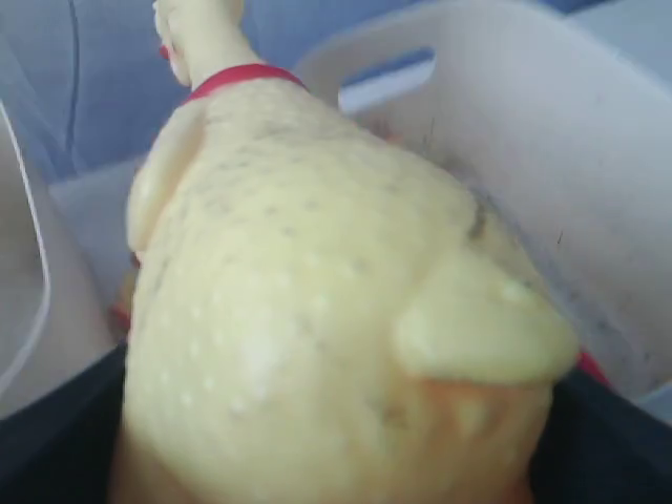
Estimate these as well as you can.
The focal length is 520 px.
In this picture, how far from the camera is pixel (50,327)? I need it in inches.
8.1 in
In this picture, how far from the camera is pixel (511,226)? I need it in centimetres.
40.5 cm
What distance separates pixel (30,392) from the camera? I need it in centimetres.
20.2 cm
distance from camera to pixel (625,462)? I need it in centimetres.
6.8 cm
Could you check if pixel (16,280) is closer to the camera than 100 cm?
yep
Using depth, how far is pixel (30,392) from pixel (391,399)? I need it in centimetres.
19.2 cm
